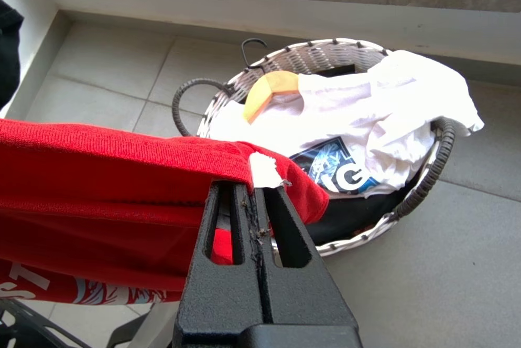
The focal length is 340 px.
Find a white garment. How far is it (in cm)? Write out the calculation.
Pixel: (375, 107)
Edge pixels: (333, 77), (362, 195)
Apparent size = √((362 − 333)² + (195 − 77)²) = 122 px
Actual size ≈ 18.6 cm
Distance = focal length × actual size ÷ apparent size = 340 × 18.6 ÷ 122 = 51.8 cm
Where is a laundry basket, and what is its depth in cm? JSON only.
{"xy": [310, 57], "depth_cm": 58.5}
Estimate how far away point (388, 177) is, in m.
0.456
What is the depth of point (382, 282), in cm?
72.8
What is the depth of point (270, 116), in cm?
58.9
